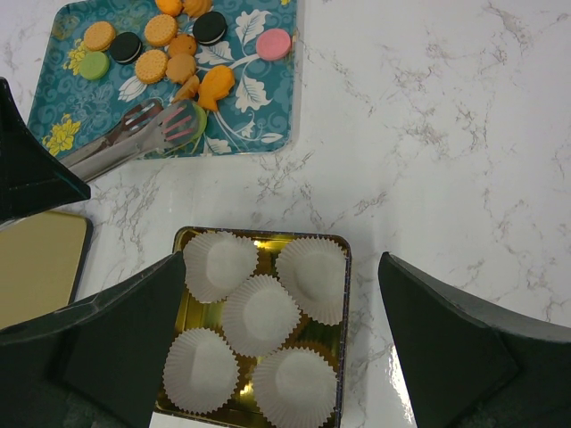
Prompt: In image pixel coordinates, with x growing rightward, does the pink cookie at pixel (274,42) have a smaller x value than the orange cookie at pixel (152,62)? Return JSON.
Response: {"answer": "no"}

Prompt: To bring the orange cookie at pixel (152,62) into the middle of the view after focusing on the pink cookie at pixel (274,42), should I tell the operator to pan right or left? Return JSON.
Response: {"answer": "left"}

